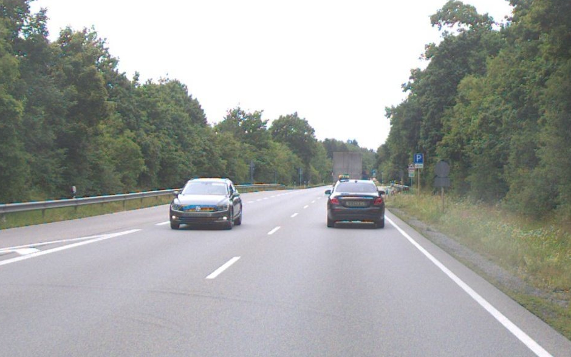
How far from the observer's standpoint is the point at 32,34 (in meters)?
45.6

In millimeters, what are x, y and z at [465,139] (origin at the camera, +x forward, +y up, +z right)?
(61565, 2327, 11397)

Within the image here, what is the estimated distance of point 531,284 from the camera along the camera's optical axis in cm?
1464

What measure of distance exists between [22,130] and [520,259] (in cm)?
2918

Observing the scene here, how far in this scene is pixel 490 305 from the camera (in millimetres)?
11748

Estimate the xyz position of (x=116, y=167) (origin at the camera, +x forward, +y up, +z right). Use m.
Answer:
(64.13, 0.64, -10.80)

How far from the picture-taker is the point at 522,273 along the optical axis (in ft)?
53.6

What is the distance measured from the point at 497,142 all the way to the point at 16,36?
2497 cm

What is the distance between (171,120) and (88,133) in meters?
27.2

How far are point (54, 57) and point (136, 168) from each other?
1624 centimetres

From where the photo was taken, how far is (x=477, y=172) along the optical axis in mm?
57513

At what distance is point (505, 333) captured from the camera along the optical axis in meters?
9.72

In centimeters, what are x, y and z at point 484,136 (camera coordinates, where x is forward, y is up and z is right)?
(5342, 222, 1096)

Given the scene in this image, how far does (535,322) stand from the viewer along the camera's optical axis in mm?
10363

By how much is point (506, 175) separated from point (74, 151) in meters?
23.1

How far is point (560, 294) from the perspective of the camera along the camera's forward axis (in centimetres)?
1330

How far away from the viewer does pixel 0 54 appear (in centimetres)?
3902
